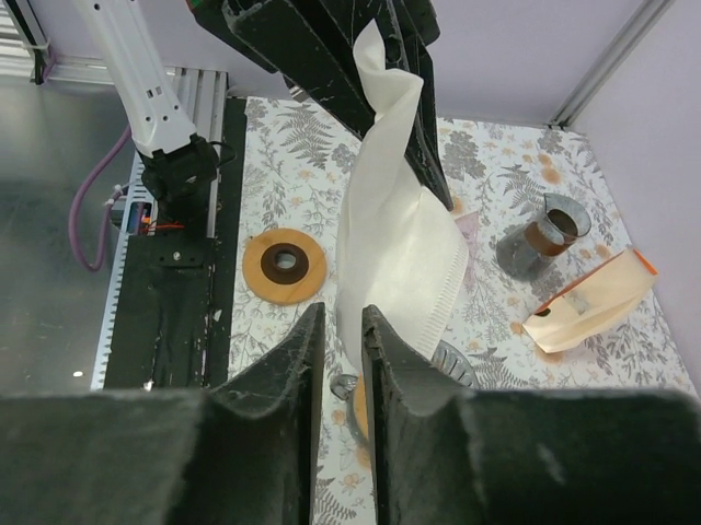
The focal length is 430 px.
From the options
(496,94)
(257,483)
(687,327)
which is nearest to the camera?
(257,483)

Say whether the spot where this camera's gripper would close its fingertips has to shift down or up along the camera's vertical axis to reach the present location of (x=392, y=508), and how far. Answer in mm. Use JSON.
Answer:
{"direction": "down", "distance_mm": 24}

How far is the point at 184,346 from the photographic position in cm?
54.5

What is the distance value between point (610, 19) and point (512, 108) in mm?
228

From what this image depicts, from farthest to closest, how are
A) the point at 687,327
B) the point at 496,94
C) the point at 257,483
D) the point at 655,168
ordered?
the point at 496,94, the point at 655,168, the point at 687,327, the point at 257,483

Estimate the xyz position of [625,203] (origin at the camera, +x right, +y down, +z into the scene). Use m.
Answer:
(0.526, -0.114, 0.807)

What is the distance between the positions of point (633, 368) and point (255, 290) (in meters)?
0.587

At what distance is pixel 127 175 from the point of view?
0.647m

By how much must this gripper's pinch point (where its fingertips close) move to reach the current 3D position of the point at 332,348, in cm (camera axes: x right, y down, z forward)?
(-2.0, 9.7, 43.4)

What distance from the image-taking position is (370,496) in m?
0.505

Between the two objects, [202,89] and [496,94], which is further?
[496,94]

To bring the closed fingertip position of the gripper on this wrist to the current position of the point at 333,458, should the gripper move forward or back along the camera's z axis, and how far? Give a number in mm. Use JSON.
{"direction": "forward", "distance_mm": 367}

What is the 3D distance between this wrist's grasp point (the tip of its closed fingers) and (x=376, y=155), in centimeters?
5.8

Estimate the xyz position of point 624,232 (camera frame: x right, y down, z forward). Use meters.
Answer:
(0.517, -0.059, 0.796)

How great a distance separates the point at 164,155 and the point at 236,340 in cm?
24.5

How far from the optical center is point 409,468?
0.056 meters

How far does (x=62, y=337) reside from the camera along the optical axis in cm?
52.1

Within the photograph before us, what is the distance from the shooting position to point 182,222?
611 millimetres

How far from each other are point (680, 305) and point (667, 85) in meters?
0.374

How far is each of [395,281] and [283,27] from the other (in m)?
0.096

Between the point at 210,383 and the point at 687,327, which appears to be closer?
the point at 210,383

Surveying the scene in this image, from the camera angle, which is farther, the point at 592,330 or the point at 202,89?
the point at 202,89

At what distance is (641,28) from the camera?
29.82 inches

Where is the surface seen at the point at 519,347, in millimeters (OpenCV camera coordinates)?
(255, 124, 639)

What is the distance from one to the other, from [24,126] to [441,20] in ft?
2.299

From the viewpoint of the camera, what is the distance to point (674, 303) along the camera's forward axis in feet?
2.327

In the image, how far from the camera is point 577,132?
36.43 inches
